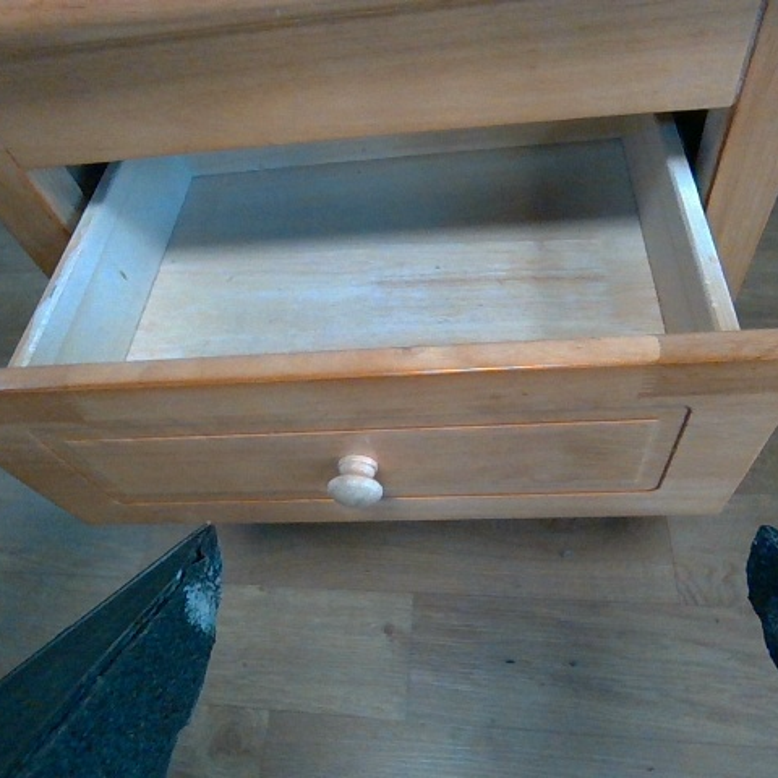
The left/right gap between the gripper fingers and the round knob near (355,478) measures 3.8 cm to the left.
The remaining forward travel before the fingers are even with the round knob near (355,478) is 16.3 cm.
